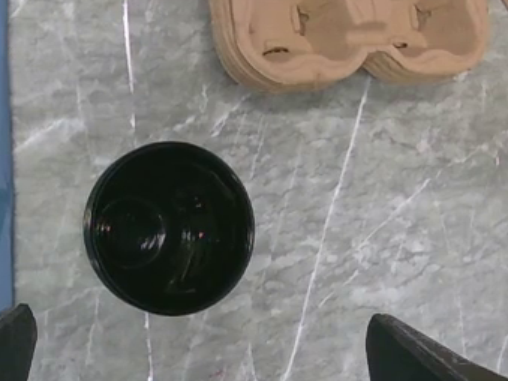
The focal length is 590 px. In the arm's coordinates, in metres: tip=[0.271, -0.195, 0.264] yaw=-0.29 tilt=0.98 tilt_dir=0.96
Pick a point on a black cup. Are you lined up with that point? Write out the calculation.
Black cup: at (168, 219)
Going straight down, the gripper lands at: (46, 288)
Offset right in the image: about 0.063 m
Offset up in the image: about 0.044 m
Image right, in the arm's axes = (cos(yaw), sin(yaw)) = (cos(-0.29), sin(-0.29)) = (0.958, -0.286)
Image up, in the arm's axes = (-sin(yaw), cos(yaw)) = (0.286, 0.958)
Move = offset right * image right + offset up * image up = 0.063 * (0.958, -0.286) + 0.044 * (0.286, 0.958) = (0.073, 0.024) m
Goal = tip + move = (0.271, -0.195) + (0.073, 0.024) = (0.344, -0.171) m
Length of the move = sqrt(0.073^2 + 0.024^2) = 0.077 m
Lined up (within 0.02 m)? 0.077 >= 0.02, so no
